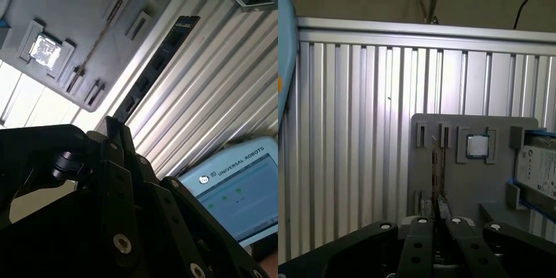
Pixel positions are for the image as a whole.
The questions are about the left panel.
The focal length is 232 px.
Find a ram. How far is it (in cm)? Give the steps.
Pixel: (153, 70)
Edge pixels: (118, 118), (190, 16)
Span in the image = sqrt((190 - 118)^2 + (118 - 16)^2) = 125 px
True span ≈ 7.7 cm
Distance from the camera = focal length * true span / span in the image = 232 * 7.7 / 125 = 14.3 cm
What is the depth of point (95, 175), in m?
0.103
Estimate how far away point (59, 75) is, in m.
0.334
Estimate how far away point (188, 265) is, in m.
0.062
